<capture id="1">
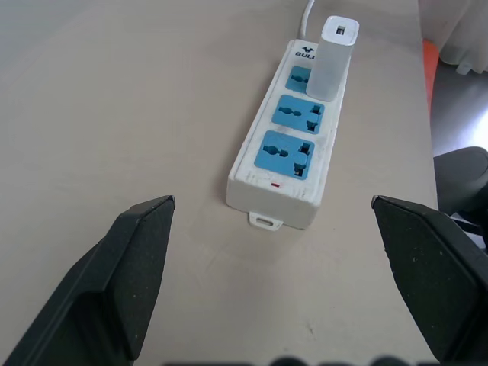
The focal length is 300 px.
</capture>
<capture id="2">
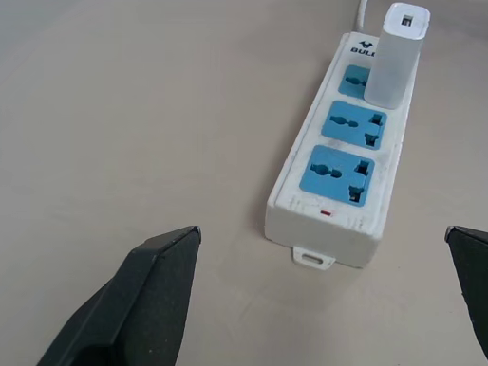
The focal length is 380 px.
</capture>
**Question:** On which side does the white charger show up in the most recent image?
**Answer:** Right.

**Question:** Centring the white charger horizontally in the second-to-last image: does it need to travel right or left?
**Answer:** Left.

